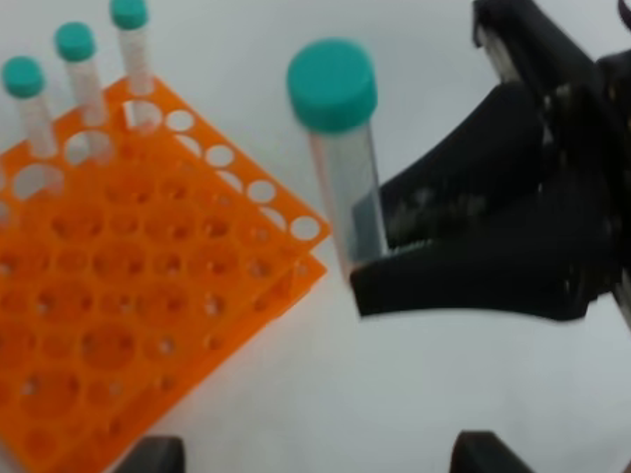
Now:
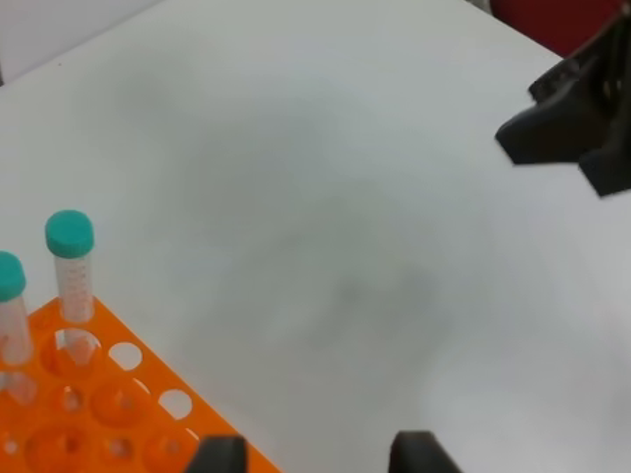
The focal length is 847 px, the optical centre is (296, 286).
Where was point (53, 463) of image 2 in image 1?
[127, 200]
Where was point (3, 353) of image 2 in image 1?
[84, 118]
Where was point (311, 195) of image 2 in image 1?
[341, 4]
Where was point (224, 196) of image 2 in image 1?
[264, 7]
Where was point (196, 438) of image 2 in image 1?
[237, 183]
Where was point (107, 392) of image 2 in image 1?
[166, 151]
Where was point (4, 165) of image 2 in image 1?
out of view
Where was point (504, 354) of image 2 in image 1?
hidden
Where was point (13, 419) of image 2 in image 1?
[94, 168]
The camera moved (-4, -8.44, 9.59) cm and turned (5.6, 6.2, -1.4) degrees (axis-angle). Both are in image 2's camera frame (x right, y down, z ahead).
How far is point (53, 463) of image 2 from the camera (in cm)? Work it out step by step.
Same point in image 1: (127, 200)
Lens distortion: small
With the camera's turn undone = (127, 200) rotated by (-5.6, -6.2, 1.4) degrees = (32, 277)
Parallax in y = 277 - 463 = -186 px
Pixels from centre = 277 - 286 = -9 px
Depth = (focal length * move down - pixels from centre * move ahead) / parallax = (847 * (-8.44) - (-9) * 9.59) / (-186) = (-7148.68 - (-86.31)) / (-186) = -7062.37 / (-186) = 38.0 cm
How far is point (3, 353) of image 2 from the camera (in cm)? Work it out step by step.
Same point in image 1: (84, 118)
Lens distortion: small
With the camera's turn undone = (84, 118) rotated by (-5.6, -6.2, 1.4) degrees = (-9, 192)
Parallax in y = 192 - 353 = -161 px
Pixels from centre = 192 - 286 = -94 px
Depth = (focal length * move down - pixels from centre * move ahead) / parallax = (847 * (-8.44) - (-94) * 9.59) / (-161) = (-7148.68 - (-901.46)) / (-161) = -6247.22 / (-161) = 38.8 cm
